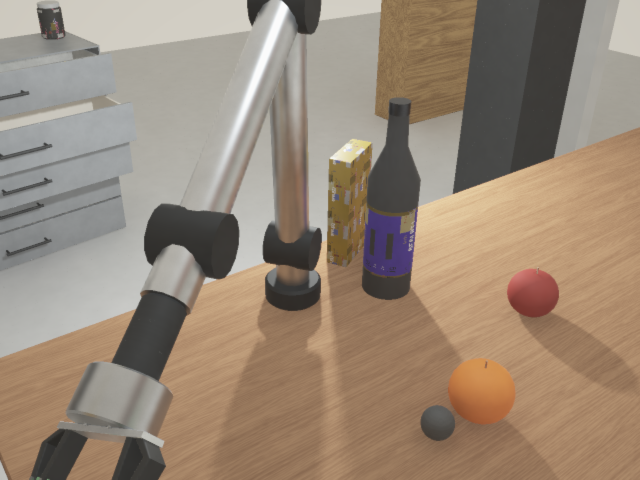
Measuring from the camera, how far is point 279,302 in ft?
3.22

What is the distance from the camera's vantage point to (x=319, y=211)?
9.326 ft

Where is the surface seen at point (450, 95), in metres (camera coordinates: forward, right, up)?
(3.880, 0.760, 0.841)

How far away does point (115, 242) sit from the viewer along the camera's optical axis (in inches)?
102.03

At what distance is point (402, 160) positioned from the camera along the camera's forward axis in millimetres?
921

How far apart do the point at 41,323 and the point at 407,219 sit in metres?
1.59

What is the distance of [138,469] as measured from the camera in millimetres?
495

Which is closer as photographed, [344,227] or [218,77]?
[344,227]

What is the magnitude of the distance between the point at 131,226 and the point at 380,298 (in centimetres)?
189.6

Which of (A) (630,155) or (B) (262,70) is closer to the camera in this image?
(B) (262,70)

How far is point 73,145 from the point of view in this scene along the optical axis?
219.0 cm

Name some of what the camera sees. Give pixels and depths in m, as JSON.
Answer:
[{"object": "ball", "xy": [437, 423], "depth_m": 0.753}]

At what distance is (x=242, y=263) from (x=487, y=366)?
1.76 metres

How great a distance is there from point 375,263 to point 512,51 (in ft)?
4.43

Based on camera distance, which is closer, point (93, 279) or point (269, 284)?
point (269, 284)

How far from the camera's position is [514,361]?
89.8 cm

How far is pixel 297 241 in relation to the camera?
3.096 feet

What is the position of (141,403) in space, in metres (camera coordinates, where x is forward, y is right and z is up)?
(0.540, -0.145, -0.133)
